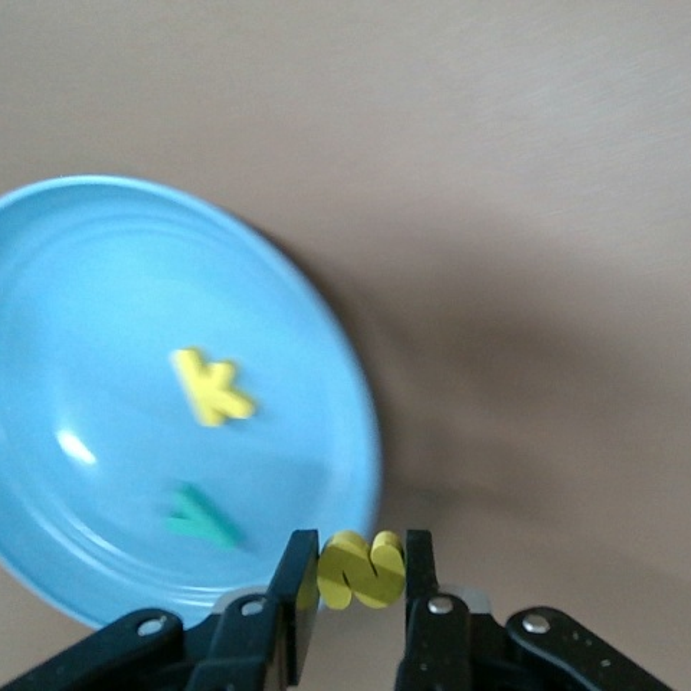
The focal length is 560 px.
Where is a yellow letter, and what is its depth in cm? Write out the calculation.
Location: (347, 572)
Edges: (361, 537), (361, 602)
Size in the image = 602 - 537 = 65 px
Physical size ~ 1.8 cm
Distance = focal length * physical size / size in the image = 560 * 1.8 / 65 = 15.5 cm
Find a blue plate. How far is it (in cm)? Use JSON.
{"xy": [81, 464], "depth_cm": 24.9}
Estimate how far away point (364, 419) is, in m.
0.19
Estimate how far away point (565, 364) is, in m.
0.20
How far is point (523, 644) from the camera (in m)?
0.10
